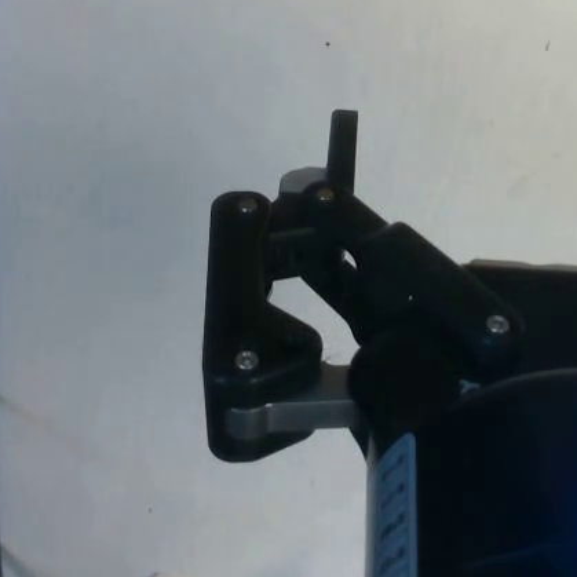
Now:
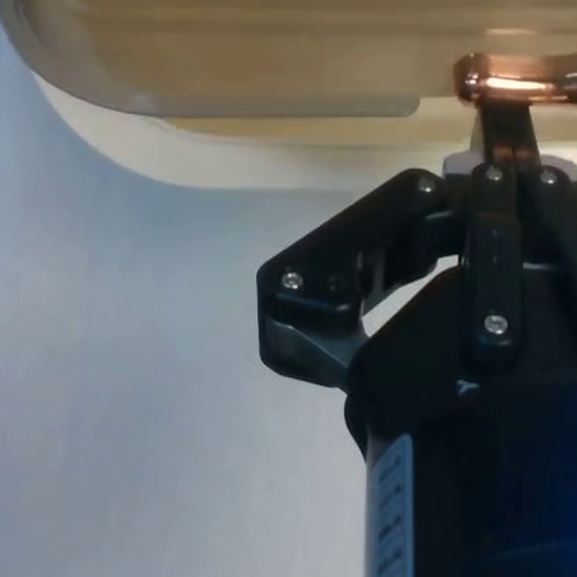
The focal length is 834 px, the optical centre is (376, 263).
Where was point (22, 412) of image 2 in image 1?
[46, 85]
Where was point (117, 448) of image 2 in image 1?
[152, 130]
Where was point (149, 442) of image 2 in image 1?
[186, 126]
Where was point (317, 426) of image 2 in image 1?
[367, 120]
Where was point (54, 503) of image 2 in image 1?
[88, 183]
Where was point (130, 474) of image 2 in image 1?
[167, 158]
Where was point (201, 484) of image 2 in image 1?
[242, 173]
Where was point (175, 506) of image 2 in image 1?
[215, 193]
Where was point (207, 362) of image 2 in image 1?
[248, 41]
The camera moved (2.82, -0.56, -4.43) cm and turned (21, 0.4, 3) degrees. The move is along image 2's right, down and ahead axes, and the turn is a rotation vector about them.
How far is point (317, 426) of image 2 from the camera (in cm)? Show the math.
Match in image 1: (367, 120)
Lens distortion: small
With the camera's turn undone = (367, 120) rotated by (-21, -0.4, -3) degrees = (362, 430)
Shift in x = 362 - 317 = 45 px
Pixels from centre = 362 - 376 = -14 px
Depth = (focal length × move right - pixels from centre × move ahead) / shift = (834 × 2.82 - (-14) × (-4.43)) / 45 = (2351.88 - 62.02) / 45 = 2289.86 / 45 = 50.9 cm
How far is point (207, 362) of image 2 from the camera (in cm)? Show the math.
Match in image 1: (248, 41)
Lens distortion: small
With the camera's turn undone = (248, 41) rotated by (-21, -0.4, -3) degrees = (242, 359)
Shift in x = 242 - 207 = 35 px
Pixels from centre = 242 - 376 = -134 px
Depth = (focal length × move right - pixels from centre × move ahead) / shift = (834 × 2.82 - (-134) × (-4.43)) / 35 = (2351.88 - 593.62) / 35 = 1758.26 / 35 = 50.2 cm
